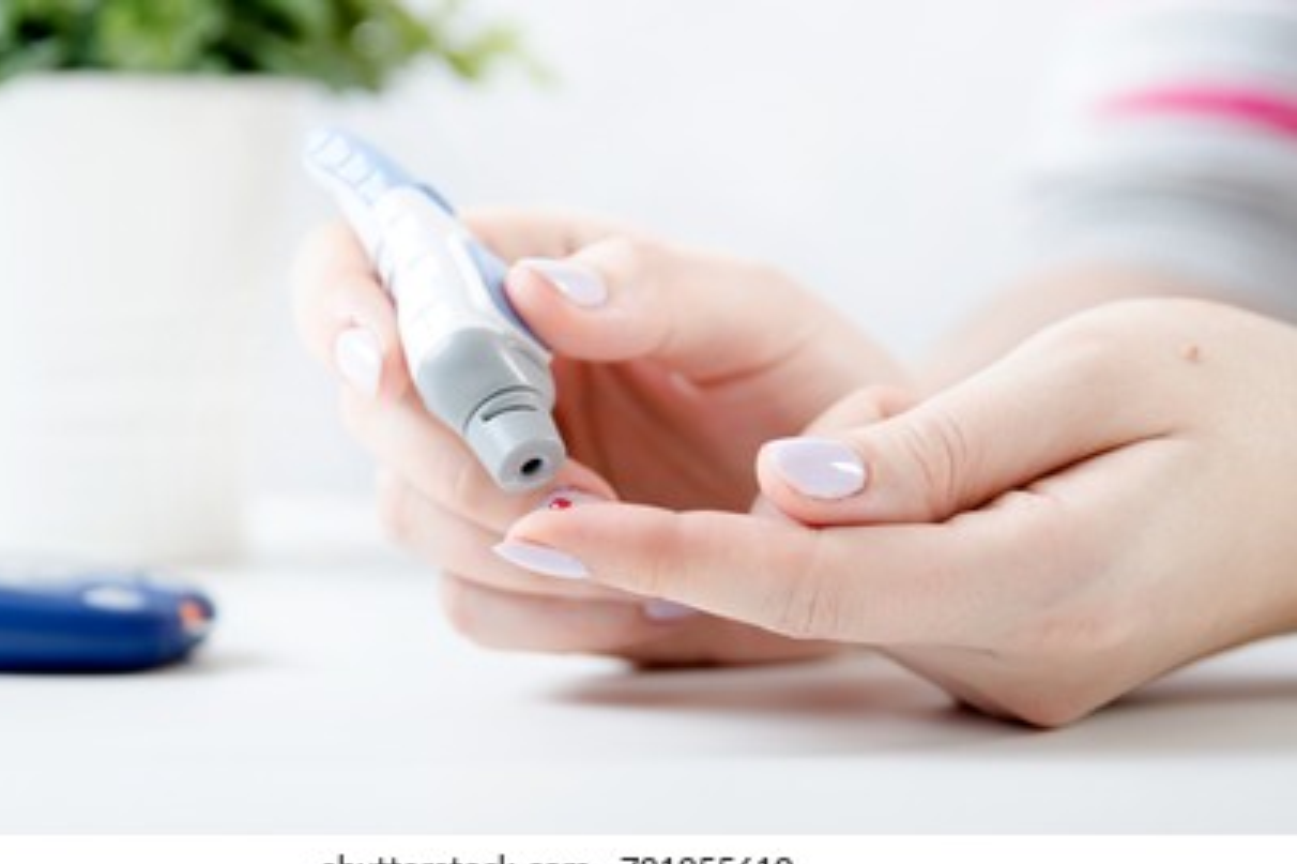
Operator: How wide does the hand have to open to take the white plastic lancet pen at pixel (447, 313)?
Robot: To fit around the white plastic lancet pen at pixel (447, 313), the fingers should spread 2.1 centimetres.
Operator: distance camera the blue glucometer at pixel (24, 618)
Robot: Seen from the camera, the blue glucometer at pixel (24, 618) lies at a depth of 65.5 centimetres.
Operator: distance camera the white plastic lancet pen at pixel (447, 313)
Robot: The camera sees the white plastic lancet pen at pixel (447, 313) at a depth of 57.5 centimetres.
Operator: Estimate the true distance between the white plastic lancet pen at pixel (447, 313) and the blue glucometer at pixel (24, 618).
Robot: Measured in 3D, the distance from the white plastic lancet pen at pixel (447, 313) to the blue glucometer at pixel (24, 618) is 12.9 centimetres.
